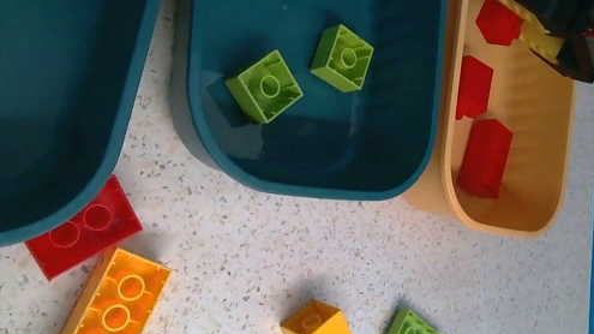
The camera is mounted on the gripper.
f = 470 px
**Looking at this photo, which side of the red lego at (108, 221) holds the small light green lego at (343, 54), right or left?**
right

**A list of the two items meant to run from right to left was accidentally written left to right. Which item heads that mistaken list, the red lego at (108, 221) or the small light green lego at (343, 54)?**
the red lego

